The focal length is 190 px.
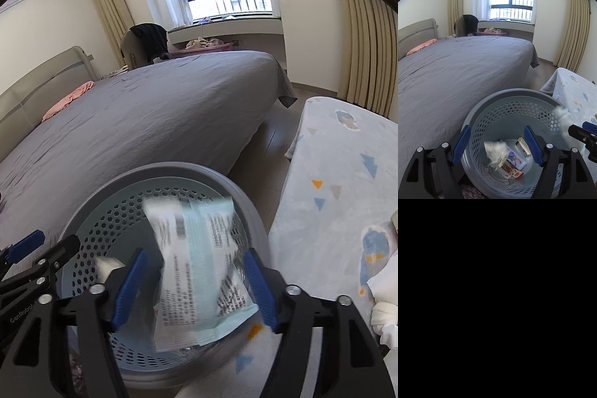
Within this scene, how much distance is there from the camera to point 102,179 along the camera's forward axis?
28.6cm

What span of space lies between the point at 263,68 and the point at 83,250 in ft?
2.820

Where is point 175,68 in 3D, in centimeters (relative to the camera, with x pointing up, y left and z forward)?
(58.2, 10.0, 68.5)

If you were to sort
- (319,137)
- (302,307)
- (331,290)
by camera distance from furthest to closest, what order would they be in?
1. (319,137)
2. (331,290)
3. (302,307)

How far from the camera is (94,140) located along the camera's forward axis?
35.0cm

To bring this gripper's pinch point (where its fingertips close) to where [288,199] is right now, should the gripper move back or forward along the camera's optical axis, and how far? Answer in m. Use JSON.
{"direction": "forward", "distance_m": 0.064}

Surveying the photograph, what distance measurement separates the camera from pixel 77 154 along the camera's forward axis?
334mm

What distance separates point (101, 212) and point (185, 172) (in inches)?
5.67

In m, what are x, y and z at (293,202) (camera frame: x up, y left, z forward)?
(-0.003, -0.103, 0.187)

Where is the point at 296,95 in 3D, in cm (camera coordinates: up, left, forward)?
(58.1, -53.6, 82.5)

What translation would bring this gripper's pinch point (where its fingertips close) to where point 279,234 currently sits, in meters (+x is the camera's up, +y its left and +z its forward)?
(0.010, -0.079, 0.042)

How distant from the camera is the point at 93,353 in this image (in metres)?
0.036

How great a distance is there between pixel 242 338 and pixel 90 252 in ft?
0.814

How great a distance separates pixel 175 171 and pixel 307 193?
6.49 inches

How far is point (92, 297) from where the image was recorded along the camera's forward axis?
0.062 meters

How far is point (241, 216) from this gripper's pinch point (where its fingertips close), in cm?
6.7

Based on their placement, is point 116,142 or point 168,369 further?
point 116,142

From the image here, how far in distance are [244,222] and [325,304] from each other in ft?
0.354

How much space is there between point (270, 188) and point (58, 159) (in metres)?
0.817

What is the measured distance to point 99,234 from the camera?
10.47 inches

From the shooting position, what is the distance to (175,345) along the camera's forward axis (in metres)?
0.101

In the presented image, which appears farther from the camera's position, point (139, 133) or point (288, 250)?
point (139, 133)

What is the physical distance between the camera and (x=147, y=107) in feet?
1.318

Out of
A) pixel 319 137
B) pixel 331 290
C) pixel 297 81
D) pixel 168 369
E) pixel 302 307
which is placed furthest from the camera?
pixel 297 81

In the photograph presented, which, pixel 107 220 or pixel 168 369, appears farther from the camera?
pixel 107 220

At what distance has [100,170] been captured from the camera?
0.291 m

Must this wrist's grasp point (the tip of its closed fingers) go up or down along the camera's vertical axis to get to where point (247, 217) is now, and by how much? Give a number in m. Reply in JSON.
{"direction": "up", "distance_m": 0.027}
